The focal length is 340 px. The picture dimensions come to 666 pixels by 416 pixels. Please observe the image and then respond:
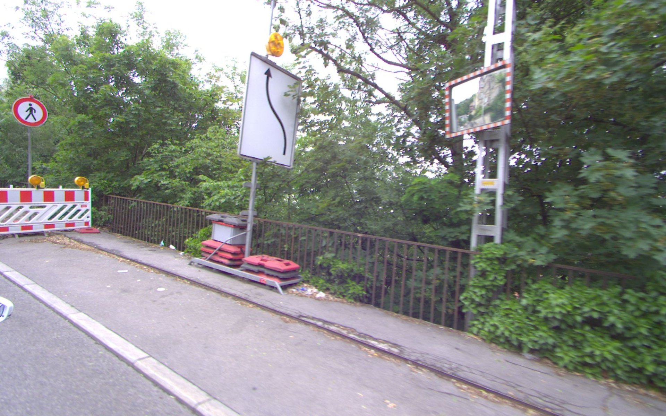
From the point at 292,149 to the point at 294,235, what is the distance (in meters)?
1.60

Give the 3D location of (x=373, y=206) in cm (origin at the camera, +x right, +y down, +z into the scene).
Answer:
(78, -21, 677)

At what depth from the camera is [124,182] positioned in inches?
373

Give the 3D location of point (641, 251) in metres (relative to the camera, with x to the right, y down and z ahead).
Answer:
(2.57, 0.28, 2.87)

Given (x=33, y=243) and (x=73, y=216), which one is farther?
(x=73, y=216)

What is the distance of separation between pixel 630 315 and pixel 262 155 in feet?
16.6

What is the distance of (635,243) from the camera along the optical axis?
2938mm

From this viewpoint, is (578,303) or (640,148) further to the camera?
(640,148)

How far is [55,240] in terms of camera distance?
24.3 feet

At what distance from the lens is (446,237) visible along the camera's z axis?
5165mm

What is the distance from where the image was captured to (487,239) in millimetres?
4834

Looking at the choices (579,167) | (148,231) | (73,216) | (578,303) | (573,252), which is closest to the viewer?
(578,303)

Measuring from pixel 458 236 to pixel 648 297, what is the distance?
218 centimetres

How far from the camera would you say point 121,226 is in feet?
28.5

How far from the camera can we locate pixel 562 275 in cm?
426

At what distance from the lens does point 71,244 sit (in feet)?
23.5

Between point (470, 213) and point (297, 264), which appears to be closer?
point (470, 213)

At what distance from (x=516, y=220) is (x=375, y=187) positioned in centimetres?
230

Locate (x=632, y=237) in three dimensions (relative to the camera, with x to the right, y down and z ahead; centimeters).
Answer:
(256, 16, 294)

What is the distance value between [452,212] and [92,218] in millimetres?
9128

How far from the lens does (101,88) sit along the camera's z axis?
8.68 m

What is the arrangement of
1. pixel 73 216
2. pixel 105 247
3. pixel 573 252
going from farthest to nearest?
pixel 73 216
pixel 105 247
pixel 573 252

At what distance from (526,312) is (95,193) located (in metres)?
14.8
